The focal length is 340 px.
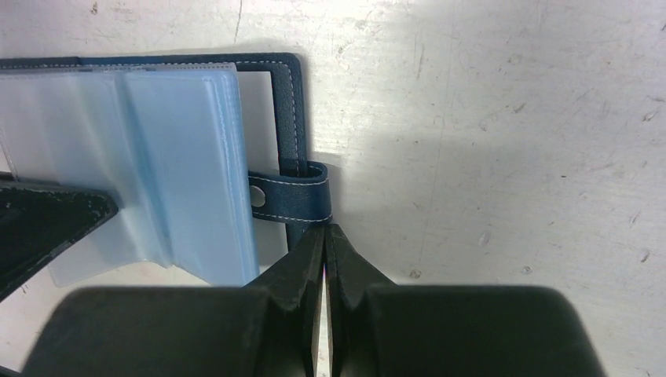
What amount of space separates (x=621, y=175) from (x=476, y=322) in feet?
0.39

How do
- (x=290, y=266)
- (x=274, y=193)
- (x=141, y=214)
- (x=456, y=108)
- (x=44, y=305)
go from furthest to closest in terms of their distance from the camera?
(x=44, y=305)
(x=141, y=214)
(x=274, y=193)
(x=456, y=108)
(x=290, y=266)

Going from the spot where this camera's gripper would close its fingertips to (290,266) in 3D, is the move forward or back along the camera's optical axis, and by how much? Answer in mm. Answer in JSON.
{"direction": "back", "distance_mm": 57}

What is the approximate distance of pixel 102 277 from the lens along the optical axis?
208 mm

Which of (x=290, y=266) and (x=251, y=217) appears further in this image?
(x=251, y=217)

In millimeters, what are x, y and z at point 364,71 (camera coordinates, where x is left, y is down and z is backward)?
(-12, -41, -121)

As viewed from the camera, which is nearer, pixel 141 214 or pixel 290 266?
pixel 290 266

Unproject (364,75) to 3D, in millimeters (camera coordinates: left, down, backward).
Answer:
(-12, -40, -121)

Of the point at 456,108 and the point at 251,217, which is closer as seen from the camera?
the point at 456,108

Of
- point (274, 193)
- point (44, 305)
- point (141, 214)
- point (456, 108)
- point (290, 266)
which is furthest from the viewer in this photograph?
point (44, 305)

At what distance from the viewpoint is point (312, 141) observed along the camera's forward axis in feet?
0.45

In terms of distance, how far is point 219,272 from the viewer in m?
0.16

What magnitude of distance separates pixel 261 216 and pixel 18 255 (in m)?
0.10

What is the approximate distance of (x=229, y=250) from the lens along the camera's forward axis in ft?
0.49

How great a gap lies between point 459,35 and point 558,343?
0.10 meters

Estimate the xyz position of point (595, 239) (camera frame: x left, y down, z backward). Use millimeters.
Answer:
(-97, 19, -123)

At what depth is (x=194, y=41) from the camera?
5.23 inches

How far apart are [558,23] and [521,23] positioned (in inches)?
0.40

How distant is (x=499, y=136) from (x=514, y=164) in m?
0.01

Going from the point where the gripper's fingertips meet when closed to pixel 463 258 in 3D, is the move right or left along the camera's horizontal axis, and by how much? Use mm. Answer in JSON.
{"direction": "right", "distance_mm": 58}

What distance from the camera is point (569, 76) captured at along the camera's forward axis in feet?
0.35

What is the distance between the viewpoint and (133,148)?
14.6 centimetres

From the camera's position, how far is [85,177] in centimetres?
16.1

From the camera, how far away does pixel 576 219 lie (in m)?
0.12

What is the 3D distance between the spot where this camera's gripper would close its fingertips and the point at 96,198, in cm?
10.3

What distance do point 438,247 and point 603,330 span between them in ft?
0.24

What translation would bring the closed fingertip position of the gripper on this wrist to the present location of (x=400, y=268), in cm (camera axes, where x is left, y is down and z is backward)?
(-3.4, 1.7, 0.0)
